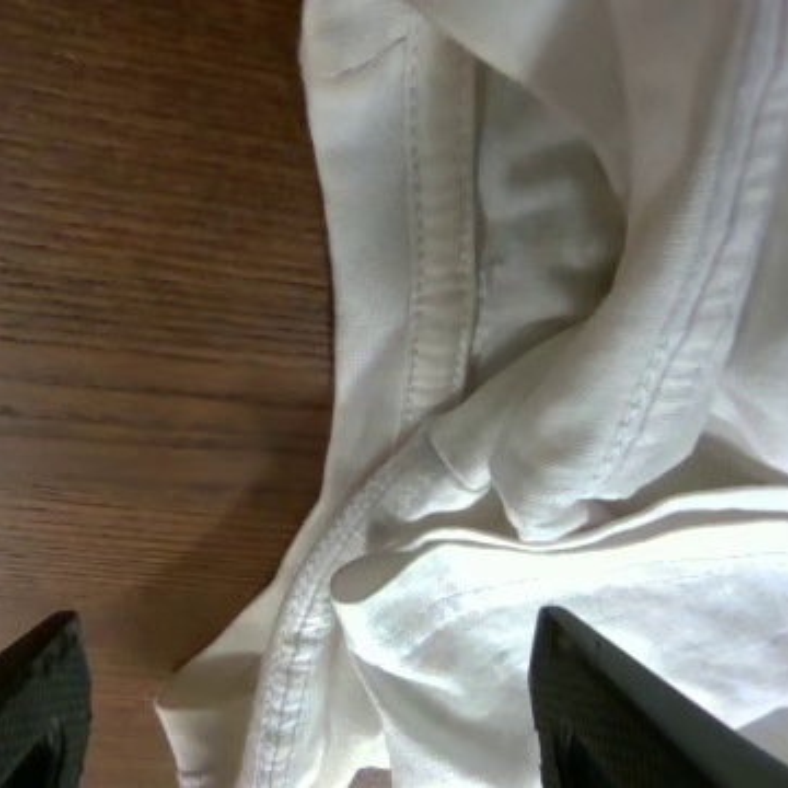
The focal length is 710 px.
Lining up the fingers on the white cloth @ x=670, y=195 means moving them 4 cm right and 6 cm up.
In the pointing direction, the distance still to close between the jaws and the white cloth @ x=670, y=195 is 1 cm.
